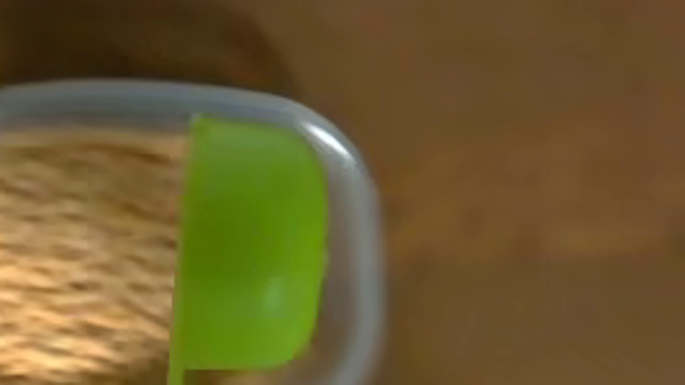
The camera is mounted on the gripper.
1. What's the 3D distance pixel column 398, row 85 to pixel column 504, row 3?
About 8.5 cm
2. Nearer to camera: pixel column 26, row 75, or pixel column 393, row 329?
Pixel column 26, row 75
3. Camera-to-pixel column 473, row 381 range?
About 42.4 cm
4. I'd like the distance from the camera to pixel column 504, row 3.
About 47.1 cm
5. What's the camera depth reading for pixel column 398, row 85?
About 42.5 cm
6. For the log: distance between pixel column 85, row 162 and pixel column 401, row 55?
About 20.1 cm
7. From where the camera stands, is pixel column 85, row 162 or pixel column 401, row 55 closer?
Pixel column 85, row 162
